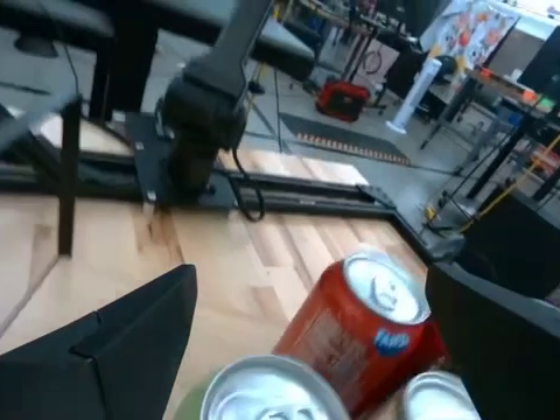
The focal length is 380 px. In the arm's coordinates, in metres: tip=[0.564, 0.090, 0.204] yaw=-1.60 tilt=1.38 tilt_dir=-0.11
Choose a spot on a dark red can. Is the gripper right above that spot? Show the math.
Dark red can: pixel (355, 331)
Where the gripper would land: below the image
Offset right in the image ≈ 0.058 m
Offset up in the image ≈ 0.051 m
Image right, in the arm's axes = (cos(yaw), sin(yaw)) = (cos(-1.60), sin(-1.60)) = (-0.029, -1.000)
Image up, in the arm's axes = (-sin(yaw), cos(yaw)) = (1.000, -0.029)
Move = offset right × image right + offset up × image up = 0.058 × (-0.029, -1.000) + 0.051 × (1.000, -0.029) = (0.049, -0.059) m
Target = tip + move = (0.564, 0.090) + (0.049, -0.059) = (0.613, 0.031) m
Distance to move = √(0.049² + (-0.059)²) = 0.077 m
Lined up (within 0.02 m)? 0.077 ≥ 0.02, so no
